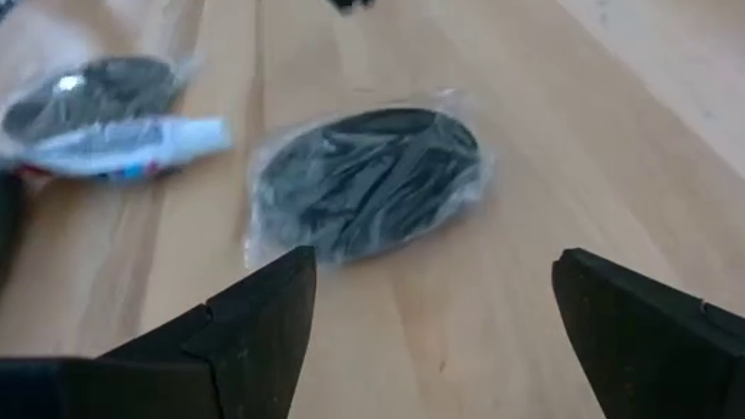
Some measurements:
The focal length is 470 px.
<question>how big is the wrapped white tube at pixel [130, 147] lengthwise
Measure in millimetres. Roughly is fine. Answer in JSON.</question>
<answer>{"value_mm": 89}</answer>
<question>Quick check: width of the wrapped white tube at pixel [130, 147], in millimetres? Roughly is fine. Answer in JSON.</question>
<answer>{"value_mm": 28}</answer>
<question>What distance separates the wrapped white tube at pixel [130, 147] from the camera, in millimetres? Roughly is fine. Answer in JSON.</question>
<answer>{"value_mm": 211}</answer>
